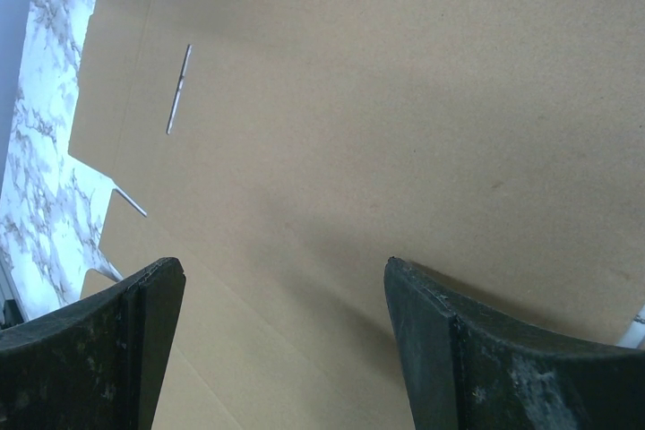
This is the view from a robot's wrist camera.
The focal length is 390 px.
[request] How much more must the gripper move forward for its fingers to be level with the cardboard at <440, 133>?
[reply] 3.5 centimetres.
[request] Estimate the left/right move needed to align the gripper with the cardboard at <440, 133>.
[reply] Right 5.9 centimetres.
